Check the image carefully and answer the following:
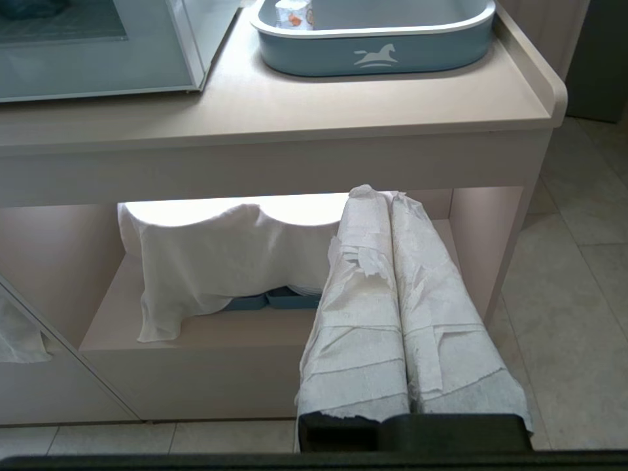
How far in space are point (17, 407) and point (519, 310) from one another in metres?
1.38

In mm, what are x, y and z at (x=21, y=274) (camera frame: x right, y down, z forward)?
(-501, 67, 766)

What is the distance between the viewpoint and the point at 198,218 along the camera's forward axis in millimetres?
775

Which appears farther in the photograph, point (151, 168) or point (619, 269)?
point (619, 269)

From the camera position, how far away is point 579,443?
3.183 feet

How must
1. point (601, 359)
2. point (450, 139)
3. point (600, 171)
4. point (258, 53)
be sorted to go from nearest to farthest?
point (450, 139), point (258, 53), point (601, 359), point (600, 171)

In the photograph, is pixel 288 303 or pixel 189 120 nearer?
pixel 189 120

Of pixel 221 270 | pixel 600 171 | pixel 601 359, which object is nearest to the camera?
pixel 221 270

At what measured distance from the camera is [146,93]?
573 millimetres

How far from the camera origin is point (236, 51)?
64.5 cm

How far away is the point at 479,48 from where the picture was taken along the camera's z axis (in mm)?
548

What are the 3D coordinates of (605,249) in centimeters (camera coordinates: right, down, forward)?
(100.5, 4.9, 136.1)

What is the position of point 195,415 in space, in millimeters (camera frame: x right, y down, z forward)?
(-298, 458, 1096)

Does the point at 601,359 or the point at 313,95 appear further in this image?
the point at 601,359

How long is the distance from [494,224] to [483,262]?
9.4 cm

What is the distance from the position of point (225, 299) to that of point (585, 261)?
119.0 cm

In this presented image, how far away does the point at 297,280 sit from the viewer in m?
0.84

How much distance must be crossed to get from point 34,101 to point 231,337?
0.52m

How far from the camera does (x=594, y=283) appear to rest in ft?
4.19

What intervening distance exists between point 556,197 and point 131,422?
161.1 centimetres

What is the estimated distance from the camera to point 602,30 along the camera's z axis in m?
1.60

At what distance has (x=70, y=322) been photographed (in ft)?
2.86

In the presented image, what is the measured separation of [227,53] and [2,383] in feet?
2.98
